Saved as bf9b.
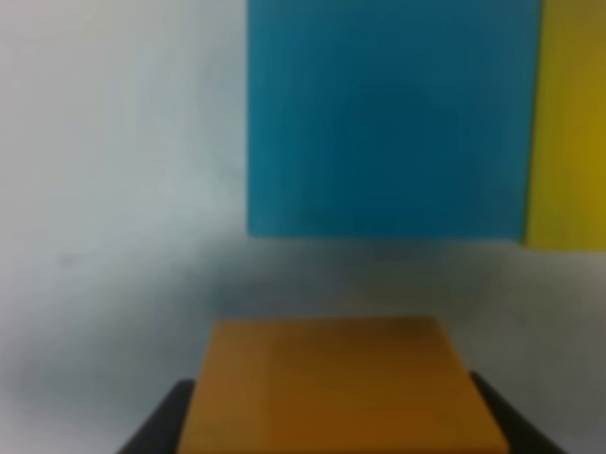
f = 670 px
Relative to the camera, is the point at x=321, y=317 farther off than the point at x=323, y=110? Yes
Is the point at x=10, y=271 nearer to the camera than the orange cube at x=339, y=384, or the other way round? orange cube at x=339, y=384
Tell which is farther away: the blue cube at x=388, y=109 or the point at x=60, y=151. point at x=60, y=151
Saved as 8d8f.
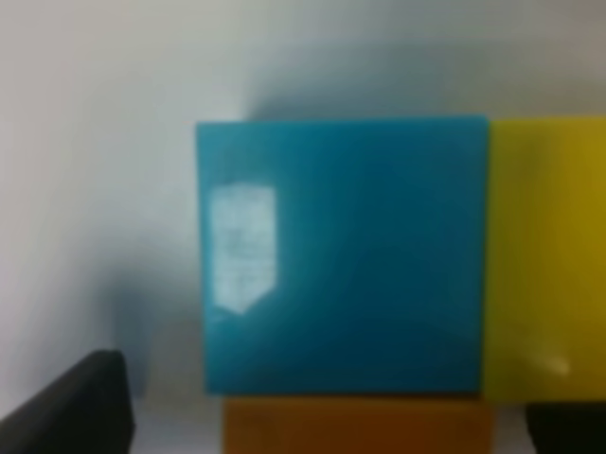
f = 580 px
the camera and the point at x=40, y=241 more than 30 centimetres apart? No
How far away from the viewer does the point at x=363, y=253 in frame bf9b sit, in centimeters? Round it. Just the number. 14
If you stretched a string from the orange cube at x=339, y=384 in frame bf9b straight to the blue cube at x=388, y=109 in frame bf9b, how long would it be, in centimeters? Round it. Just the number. 5
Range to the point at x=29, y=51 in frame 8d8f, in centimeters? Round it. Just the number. 12
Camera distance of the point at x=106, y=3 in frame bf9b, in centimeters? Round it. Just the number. 14
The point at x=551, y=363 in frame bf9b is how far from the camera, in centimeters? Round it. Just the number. 15
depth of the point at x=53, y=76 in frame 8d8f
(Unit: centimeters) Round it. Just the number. 12
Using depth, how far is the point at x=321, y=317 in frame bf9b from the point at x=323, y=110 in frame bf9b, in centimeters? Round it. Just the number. 6
